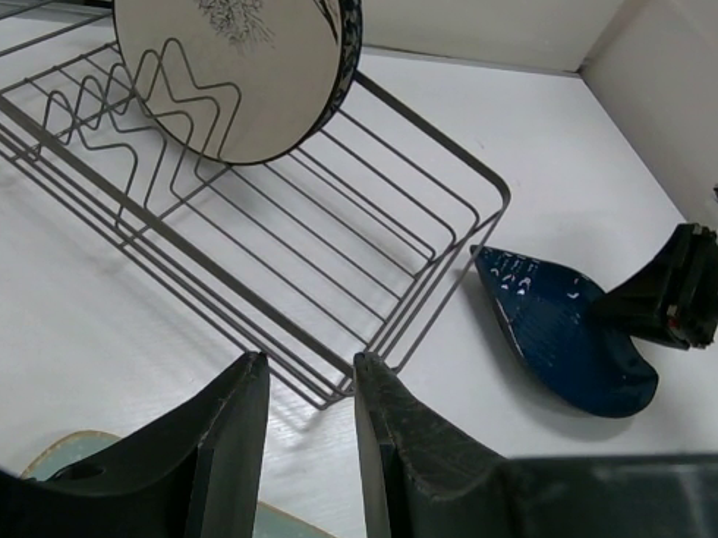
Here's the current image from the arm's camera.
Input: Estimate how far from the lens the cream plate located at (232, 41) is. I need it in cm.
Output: 45.4 centimeters
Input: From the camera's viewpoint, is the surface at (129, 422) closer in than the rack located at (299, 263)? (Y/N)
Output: Y
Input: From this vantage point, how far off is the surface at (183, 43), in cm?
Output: 46.4 centimeters
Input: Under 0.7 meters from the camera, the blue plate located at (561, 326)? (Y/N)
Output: Y
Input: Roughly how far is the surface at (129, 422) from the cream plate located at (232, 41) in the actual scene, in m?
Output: 0.298 meters
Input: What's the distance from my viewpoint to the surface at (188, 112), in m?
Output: 0.479 meters
